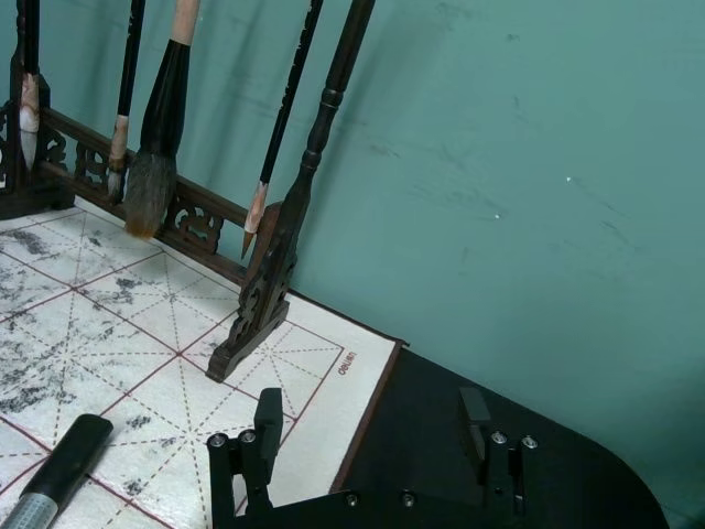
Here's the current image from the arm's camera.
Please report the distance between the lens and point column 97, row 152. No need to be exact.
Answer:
13 inches
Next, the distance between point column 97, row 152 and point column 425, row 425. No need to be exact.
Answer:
13 inches
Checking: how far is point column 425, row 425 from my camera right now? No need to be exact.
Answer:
13 inches
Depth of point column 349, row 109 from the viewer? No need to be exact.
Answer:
15 inches
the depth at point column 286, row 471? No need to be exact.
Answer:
10 inches
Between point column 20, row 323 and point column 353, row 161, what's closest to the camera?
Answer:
point column 20, row 323
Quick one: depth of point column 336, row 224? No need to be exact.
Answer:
16 inches
